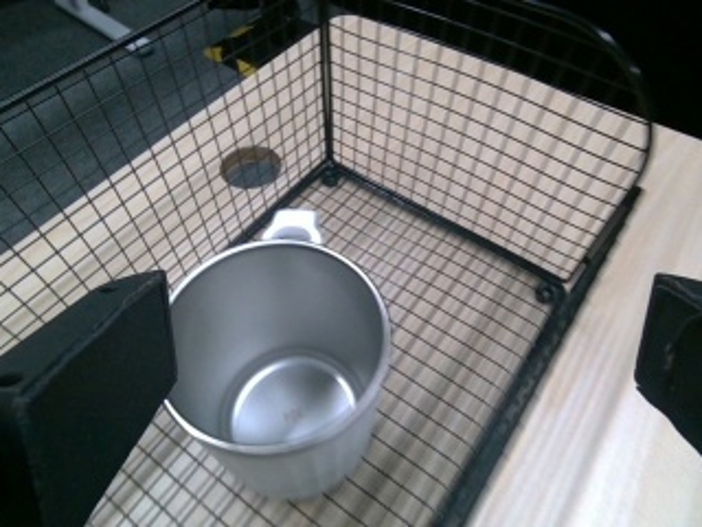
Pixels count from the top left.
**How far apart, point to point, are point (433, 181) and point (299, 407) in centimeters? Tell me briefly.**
It comes to 20 cm.

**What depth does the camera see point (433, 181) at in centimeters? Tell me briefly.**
Approximately 37 cm.

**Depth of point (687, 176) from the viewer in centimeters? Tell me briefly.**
I'd say 39 cm.

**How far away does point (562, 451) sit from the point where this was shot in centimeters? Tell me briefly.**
Depth: 26 cm.

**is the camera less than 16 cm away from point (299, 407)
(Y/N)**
N.

